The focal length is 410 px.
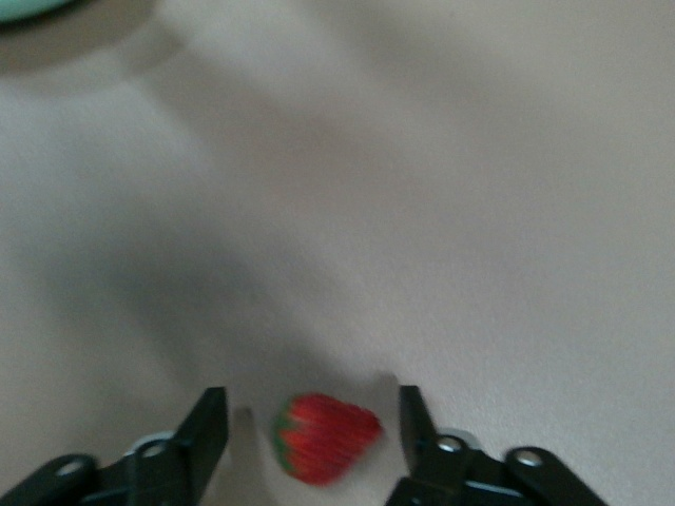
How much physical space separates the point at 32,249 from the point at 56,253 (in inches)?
0.48

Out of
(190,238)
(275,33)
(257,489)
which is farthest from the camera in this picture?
(275,33)

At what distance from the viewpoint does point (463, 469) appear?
0.10m

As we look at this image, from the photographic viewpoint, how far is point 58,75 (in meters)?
0.21

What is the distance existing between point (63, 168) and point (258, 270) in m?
0.11

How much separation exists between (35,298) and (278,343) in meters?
0.11

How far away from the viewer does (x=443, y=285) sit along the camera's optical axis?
172mm

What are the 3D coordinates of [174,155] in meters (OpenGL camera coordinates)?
(-0.079, 0.048, -0.195)

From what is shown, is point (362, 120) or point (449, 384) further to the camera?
point (362, 120)

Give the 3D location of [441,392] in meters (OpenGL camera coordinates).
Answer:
(0.040, -0.054, -0.160)

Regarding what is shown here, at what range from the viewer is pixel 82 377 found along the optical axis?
0.546 ft

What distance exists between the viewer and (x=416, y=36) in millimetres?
208

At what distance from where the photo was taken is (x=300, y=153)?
192 millimetres

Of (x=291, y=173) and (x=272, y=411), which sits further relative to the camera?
(x=291, y=173)

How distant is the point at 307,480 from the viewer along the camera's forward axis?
142 millimetres

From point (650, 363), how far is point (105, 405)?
0.713 feet

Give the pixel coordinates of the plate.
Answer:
(22, 10)

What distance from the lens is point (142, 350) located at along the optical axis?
169mm
